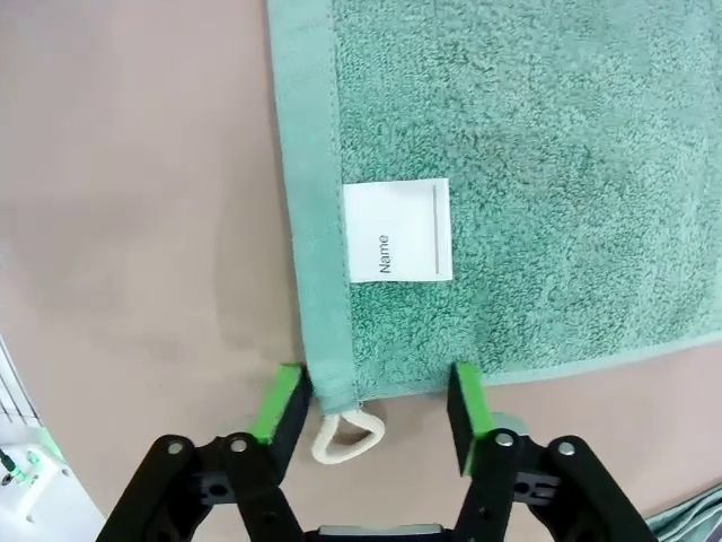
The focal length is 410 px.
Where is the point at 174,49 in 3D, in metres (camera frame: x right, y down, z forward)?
(-0.057, -0.070, 0.101)

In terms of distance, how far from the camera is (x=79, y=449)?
163 mm

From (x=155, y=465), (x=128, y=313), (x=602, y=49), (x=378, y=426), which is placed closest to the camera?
(x=155, y=465)

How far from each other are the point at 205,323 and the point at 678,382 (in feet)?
0.746

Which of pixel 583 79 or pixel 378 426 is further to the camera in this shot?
pixel 378 426

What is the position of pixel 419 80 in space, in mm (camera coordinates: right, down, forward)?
(16, -58, 109)

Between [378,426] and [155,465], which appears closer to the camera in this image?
[155,465]

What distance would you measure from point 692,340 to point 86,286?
0.886 feet

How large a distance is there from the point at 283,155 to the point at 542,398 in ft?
0.458

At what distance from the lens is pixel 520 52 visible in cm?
10.6

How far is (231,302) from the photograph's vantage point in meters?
0.134

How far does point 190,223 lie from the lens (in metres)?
0.122

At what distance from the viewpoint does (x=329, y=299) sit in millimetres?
134

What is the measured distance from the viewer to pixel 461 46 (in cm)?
10.5

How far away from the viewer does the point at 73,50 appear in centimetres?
9.6

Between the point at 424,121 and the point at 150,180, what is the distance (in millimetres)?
87

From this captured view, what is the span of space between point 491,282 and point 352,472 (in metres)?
0.104

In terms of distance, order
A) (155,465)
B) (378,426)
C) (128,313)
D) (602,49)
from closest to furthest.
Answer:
(155,465), (602,49), (128,313), (378,426)

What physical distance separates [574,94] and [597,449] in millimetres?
172

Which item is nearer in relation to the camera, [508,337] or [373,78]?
[373,78]

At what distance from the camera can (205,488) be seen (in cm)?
8.9

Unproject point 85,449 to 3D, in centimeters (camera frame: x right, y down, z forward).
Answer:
(-14.3, 8.8, 16.2)

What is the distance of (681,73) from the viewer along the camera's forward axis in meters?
0.106
